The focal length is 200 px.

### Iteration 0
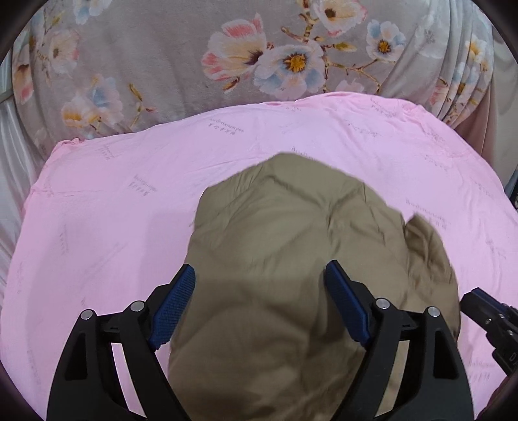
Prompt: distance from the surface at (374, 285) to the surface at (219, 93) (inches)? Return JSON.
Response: {"value_in": 22.2}

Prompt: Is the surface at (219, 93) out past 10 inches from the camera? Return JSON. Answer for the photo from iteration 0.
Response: {"value": true}

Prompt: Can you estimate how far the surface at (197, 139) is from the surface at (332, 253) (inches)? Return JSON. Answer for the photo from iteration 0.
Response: {"value_in": 15.5}


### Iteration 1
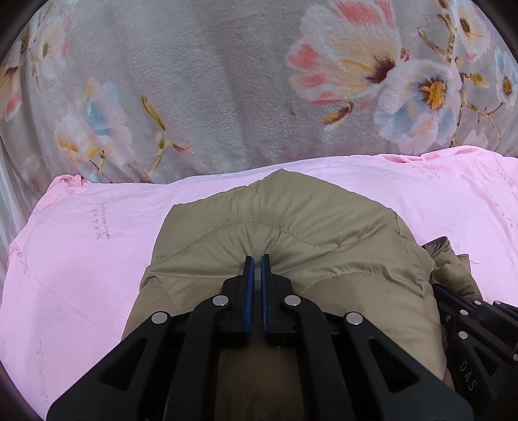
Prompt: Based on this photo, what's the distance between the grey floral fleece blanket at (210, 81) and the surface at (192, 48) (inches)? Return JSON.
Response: {"value_in": 2.2}

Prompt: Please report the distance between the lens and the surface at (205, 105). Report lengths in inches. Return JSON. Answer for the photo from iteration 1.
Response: {"value_in": 9.5}

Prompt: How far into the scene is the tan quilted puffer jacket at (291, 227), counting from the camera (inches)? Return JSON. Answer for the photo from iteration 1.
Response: {"value_in": 4.9}

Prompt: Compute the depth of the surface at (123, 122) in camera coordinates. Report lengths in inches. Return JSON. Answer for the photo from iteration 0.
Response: {"value_in": 18.3}

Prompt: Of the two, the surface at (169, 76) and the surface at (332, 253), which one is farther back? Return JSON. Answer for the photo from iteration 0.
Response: {"value": "surface at (169, 76)"}

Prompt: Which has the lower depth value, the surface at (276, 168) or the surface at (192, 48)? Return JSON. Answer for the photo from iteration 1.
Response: {"value": "surface at (192, 48)"}

